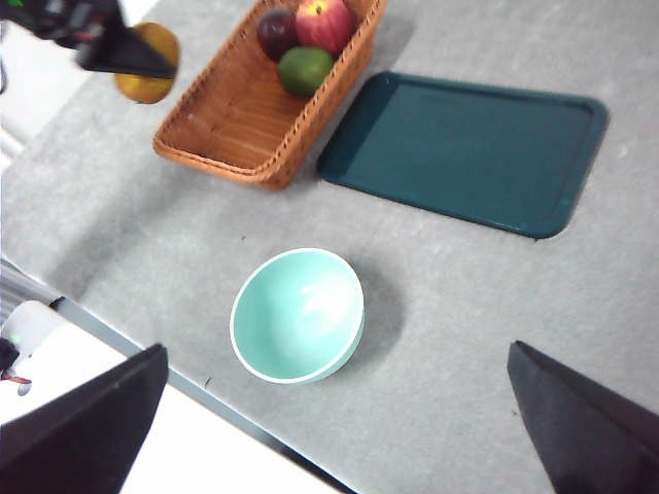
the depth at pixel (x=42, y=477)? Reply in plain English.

The distance between the camera and pixel (x=42, y=477) comes out to 78 millimetres.

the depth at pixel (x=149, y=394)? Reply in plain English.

The distance between the camera and pixel (x=149, y=394) comes out to 113 millimetres.

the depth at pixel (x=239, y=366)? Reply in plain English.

The distance between the camera and pixel (x=239, y=366) comes out to 440 millimetres.

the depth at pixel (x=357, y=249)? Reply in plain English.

The distance between the camera and pixel (x=357, y=249) comes out to 463 millimetres.

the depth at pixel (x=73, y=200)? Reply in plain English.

The distance between the camera and pixel (x=73, y=200) comes out to 643 millimetres.

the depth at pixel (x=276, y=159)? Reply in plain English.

The distance between the camera and pixel (x=276, y=159) comes out to 470 millimetres.

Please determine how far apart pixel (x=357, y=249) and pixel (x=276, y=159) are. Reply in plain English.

The distance separating pixel (x=357, y=249) and pixel (x=276, y=159) is roughly 124 millimetres.

